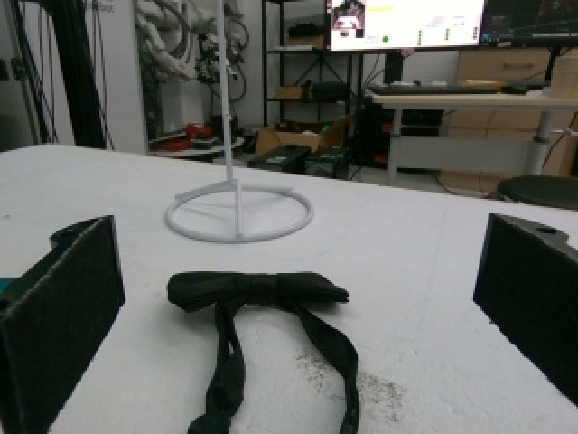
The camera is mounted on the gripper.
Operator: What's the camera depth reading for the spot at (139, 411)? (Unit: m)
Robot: 0.16
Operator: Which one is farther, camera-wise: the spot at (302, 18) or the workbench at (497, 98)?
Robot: spot at (302, 18)
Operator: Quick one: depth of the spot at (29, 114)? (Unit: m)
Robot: 1.89
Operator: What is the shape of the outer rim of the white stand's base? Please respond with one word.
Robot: Circular
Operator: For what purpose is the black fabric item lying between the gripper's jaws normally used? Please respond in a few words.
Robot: Formal wear around the neck
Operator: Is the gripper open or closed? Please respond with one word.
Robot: Open
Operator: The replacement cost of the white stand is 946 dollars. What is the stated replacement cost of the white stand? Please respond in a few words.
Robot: 946 dollars
